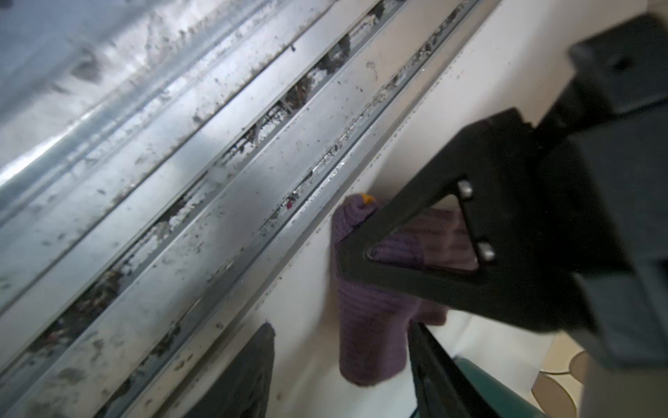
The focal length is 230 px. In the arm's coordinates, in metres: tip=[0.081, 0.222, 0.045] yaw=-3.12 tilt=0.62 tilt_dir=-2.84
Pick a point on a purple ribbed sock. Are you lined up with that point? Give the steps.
Purple ribbed sock: at (376, 312)
Going straight down, the gripper lands at: (300, 289)
Error right in the picture ≈ 0.023 m
Error up in the picture ≈ -0.002 m
Picture right, in the arm's axes = (cos(yaw), sin(yaw)) = (cos(-3.12), sin(-3.12)) = (-1.000, -0.022)
Picture up, in the arm's axes = (-sin(yaw), cos(yaw)) = (0.022, -1.000)
Move = error right × picture right + error up × picture up = 0.023 × (-1.000, -0.022) + (-0.002) × (0.022, -1.000) = (-0.023, 0.001) m
Target = tip + move = (0.081, 0.222) + (-0.023, 0.001) = (0.058, 0.223) m
Length of the move = √((-0.023)² + 0.001²) = 0.023 m
Lined up (within 0.02 m)? 0.023 ≥ 0.02, so no
